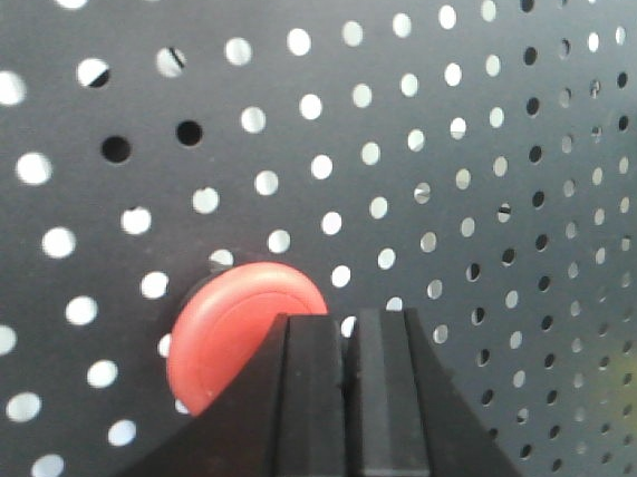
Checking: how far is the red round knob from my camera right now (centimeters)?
Roughly 12.4 cm.

